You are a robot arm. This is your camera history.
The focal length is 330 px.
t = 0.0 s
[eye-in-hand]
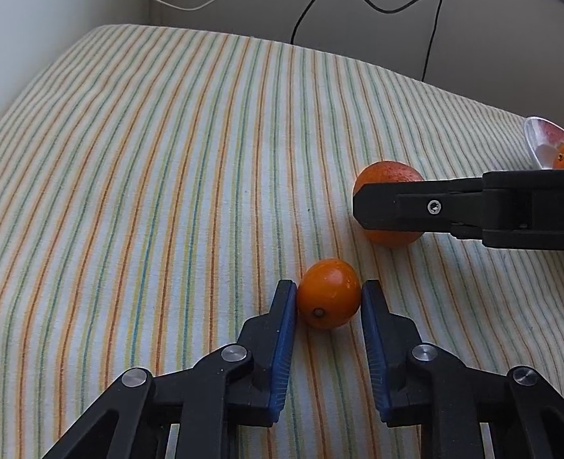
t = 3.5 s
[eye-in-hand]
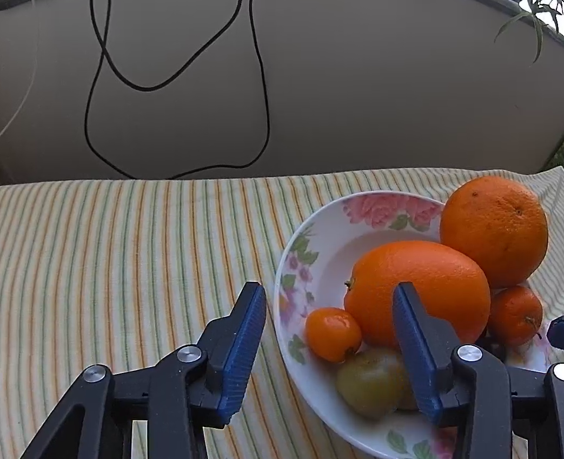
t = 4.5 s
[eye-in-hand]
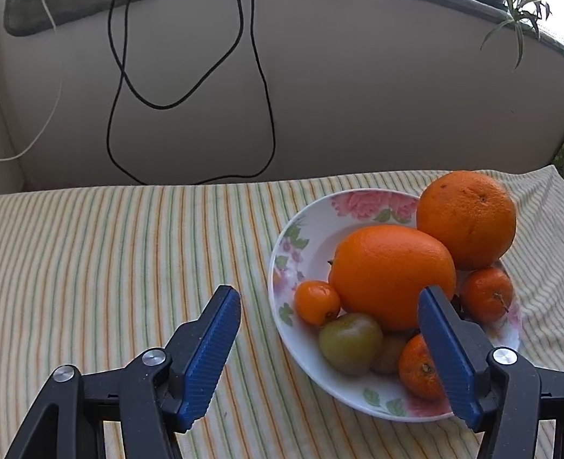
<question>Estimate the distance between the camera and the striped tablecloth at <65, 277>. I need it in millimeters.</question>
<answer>203mm.</answer>
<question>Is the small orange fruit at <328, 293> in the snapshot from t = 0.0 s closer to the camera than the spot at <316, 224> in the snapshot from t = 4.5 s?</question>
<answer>Yes.</answer>
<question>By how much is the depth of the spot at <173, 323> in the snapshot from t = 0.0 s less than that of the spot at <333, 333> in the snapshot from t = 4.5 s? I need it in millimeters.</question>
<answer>48mm.</answer>
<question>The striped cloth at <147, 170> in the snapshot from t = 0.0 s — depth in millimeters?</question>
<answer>148mm.</answer>
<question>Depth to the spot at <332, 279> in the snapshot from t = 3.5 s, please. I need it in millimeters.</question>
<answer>187mm.</answer>
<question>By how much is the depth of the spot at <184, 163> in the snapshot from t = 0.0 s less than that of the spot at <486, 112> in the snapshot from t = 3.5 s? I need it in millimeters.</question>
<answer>325mm.</answer>
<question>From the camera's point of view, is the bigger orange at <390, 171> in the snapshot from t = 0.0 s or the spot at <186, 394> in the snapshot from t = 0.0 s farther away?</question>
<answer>The bigger orange at <390, 171> in the snapshot from t = 0.0 s.</answer>
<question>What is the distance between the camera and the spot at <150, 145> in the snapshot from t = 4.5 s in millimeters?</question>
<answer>433mm.</answer>
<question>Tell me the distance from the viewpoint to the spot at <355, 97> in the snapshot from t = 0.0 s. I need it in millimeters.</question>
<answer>218mm.</answer>
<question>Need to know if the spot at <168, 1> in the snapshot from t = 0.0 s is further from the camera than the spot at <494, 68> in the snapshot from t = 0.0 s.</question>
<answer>No.</answer>
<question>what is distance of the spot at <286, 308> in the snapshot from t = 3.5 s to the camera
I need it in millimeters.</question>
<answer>156mm.</answer>
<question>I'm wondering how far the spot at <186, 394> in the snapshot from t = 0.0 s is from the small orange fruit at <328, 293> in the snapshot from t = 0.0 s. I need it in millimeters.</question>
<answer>59mm.</answer>
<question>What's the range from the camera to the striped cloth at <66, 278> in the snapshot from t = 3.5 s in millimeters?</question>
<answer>172mm.</answer>
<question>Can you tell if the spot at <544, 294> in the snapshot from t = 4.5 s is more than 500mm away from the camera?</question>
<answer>No.</answer>
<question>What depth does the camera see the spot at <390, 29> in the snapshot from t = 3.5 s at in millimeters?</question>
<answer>343mm.</answer>
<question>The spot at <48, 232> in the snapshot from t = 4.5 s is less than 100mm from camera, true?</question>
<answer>No.</answer>
